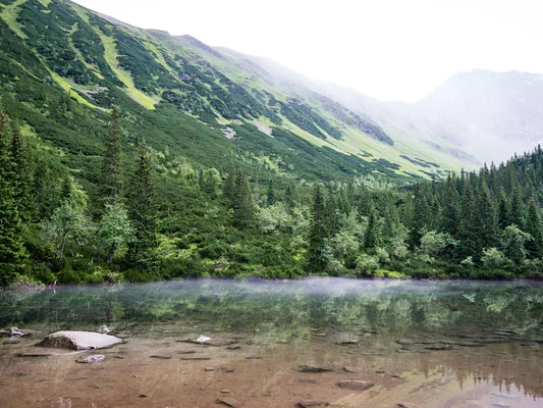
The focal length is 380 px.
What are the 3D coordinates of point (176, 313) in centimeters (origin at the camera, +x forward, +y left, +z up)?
(2667, 655, -760)

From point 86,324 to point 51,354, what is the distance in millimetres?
6917

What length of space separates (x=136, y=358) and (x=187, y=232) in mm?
55689

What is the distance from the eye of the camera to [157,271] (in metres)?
53.0

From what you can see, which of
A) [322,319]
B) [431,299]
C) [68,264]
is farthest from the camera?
[68,264]

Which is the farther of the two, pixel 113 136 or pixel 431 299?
pixel 113 136

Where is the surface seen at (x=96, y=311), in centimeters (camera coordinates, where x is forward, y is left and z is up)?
(2627, 1187, -730)

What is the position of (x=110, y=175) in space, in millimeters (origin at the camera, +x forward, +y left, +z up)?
(61201, 25416, 4415)

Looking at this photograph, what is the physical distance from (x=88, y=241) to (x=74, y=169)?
2718cm

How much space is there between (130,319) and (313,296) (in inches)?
851

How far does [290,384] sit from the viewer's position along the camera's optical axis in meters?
11.5

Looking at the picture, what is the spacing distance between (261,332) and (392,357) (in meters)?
7.60

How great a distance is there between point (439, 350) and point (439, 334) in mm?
3885

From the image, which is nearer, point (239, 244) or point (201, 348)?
point (201, 348)

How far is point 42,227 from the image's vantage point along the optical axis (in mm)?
46790

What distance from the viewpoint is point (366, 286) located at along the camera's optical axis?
2163 inches

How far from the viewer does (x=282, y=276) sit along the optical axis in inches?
2413

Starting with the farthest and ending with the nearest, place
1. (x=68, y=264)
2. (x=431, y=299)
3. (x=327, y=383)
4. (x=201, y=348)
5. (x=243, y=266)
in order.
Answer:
1. (x=243, y=266)
2. (x=68, y=264)
3. (x=431, y=299)
4. (x=201, y=348)
5. (x=327, y=383)

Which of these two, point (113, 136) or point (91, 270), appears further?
point (113, 136)

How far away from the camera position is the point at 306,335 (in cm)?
1928

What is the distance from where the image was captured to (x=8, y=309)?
2568 cm

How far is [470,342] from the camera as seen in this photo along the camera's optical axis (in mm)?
17437

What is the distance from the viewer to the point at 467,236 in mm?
76723
